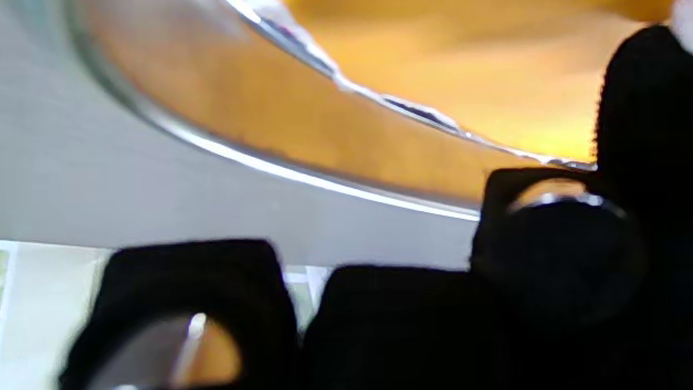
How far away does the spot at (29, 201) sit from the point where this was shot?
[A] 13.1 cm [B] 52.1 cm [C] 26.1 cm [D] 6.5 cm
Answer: C
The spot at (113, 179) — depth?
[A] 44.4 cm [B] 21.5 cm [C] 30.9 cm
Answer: B
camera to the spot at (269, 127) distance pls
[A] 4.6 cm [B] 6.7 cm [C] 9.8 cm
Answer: C
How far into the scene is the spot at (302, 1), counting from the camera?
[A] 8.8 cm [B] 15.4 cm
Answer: A
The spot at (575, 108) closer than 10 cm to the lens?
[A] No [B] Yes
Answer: A
